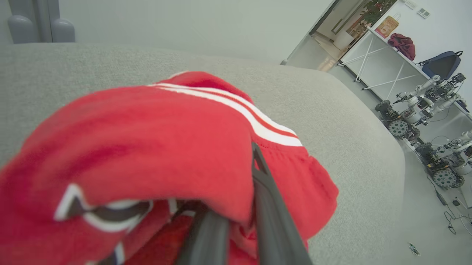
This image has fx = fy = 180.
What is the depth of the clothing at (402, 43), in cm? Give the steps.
Real size ≈ 45.7 cm
Edges: (391, 35), (415, 52)
Size in pixels = √((415 − 391)² + (52 − 35)²) = 29 px
Depth = focal length × real size / size in pixels = 180 × 45.7 / 29 = 283.7 cm
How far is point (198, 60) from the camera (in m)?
0.301
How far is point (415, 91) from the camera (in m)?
2.312
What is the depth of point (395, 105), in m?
2.610
